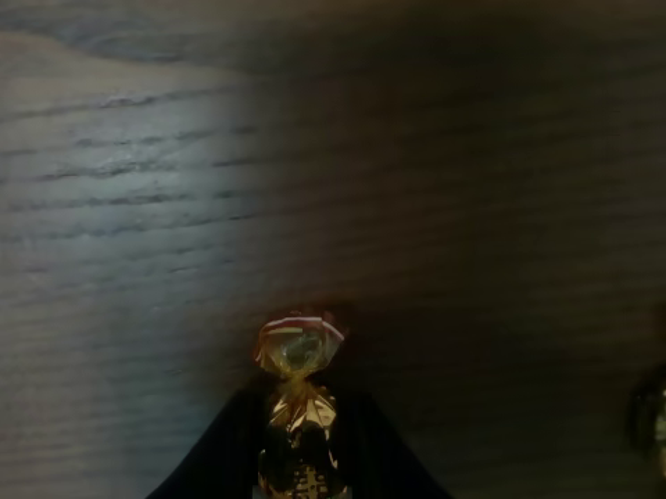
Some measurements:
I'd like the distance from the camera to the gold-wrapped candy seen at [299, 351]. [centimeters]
8.7 centimetres
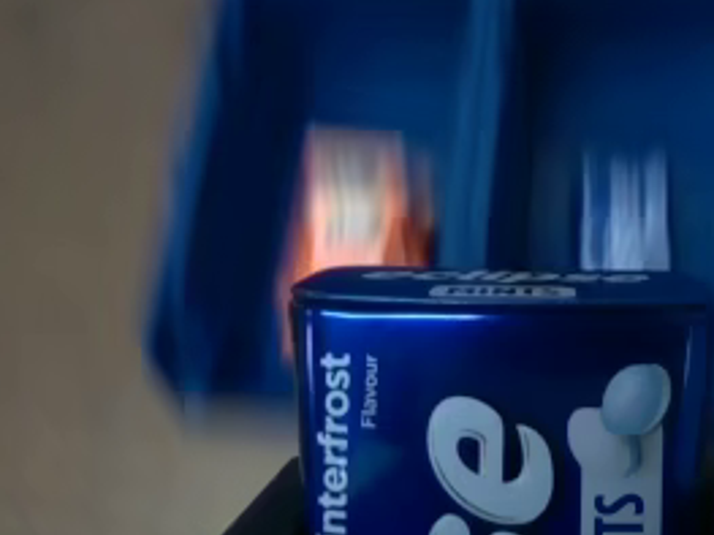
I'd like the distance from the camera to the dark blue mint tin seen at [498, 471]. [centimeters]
7.1 centimetres
